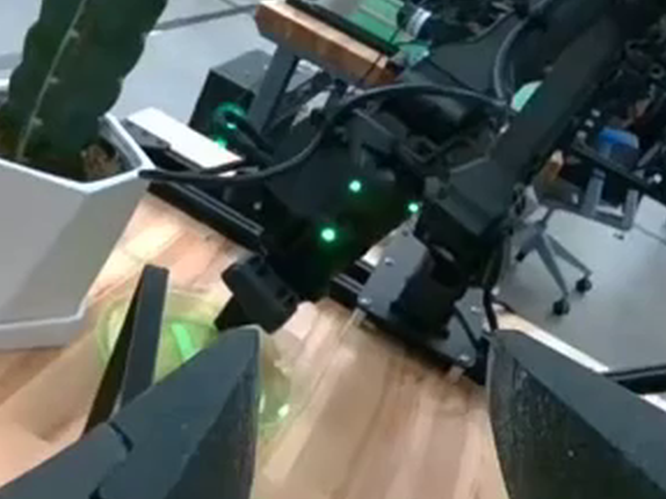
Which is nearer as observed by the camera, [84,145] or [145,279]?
[145,279]

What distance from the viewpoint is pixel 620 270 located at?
356.1 cm

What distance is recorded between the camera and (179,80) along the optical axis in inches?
136.09

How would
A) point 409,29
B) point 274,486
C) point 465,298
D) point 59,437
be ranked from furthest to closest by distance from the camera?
point 409,29 → point 465,298 → point 274,486 → point 59,437

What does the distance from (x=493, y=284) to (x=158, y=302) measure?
18.47 inches

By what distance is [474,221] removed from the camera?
65.5 cm

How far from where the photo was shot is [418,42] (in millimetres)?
1726

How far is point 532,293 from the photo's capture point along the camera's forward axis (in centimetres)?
293.1

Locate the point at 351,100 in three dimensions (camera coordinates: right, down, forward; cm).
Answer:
(1.3, -10.2, 51.6)

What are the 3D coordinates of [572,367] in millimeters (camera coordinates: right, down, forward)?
(29, 14, 92)

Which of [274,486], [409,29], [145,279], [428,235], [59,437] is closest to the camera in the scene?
[145,279]

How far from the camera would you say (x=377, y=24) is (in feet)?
6.02

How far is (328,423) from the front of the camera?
594 mm

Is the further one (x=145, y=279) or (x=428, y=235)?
(x=428, y=235)

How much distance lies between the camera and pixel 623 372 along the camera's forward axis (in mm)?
706

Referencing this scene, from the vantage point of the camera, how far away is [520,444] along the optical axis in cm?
9.3

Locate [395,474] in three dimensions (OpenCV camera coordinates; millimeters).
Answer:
(48, 172, 580)

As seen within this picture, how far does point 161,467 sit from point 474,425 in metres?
0.65

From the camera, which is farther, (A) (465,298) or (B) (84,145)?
(A) (465,298)

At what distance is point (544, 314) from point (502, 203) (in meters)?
2.28

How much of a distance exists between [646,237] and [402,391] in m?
3.84

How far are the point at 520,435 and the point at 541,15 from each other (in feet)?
1.71

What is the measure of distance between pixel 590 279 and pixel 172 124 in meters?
2.73
